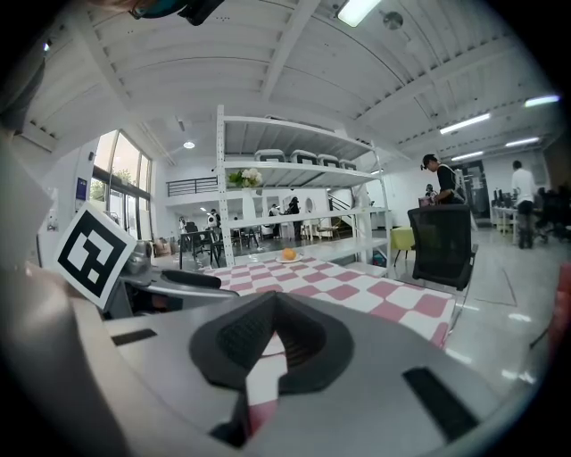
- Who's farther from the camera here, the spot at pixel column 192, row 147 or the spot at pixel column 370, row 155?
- The spot at pixel column 192, row 147
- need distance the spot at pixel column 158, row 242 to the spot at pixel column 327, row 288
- 5.66 m
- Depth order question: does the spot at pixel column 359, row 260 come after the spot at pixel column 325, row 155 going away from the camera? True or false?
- True
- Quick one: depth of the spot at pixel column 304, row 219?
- 1.05 m
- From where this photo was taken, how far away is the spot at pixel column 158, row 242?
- 3.83 m
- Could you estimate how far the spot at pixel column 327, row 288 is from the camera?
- 0.37 m
